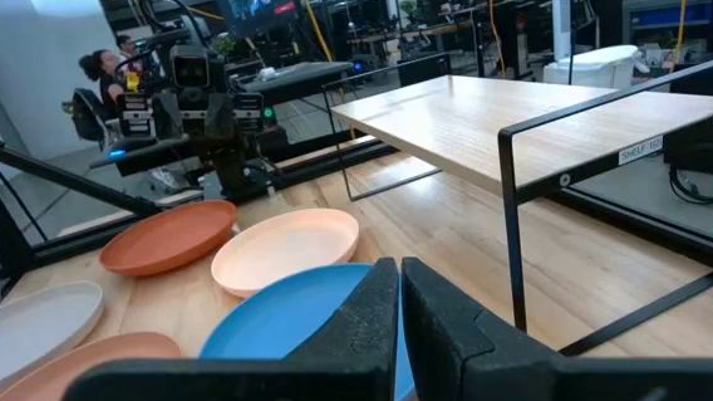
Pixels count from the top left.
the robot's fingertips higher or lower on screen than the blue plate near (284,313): Higher
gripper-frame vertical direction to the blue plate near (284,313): Down
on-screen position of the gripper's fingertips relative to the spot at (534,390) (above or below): Above
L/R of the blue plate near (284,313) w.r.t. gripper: Left
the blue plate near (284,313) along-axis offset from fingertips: 23.6 centimeters
